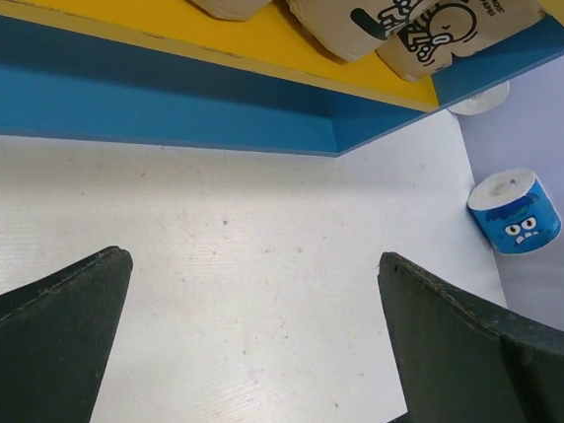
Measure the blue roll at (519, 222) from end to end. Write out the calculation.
Physical size ≈ 13.9 cm
Endpoints: (492, 174), (535, 249)
Size in pixels = √((535 - 492)² + (249 - 174)²) = 86 px
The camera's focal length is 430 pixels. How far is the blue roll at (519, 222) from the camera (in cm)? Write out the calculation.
Depth = focal length × physical size / size in pixels = 430 × 13.9 / 86 = 69.5 cm
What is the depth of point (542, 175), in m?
0.735
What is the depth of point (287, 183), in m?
0.455
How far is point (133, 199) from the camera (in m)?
0.338
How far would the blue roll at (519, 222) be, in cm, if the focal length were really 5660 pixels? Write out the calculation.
Depth = focal length × physical size / size in pixels = 5660 × 13.9 / 86 = 914.8 cm
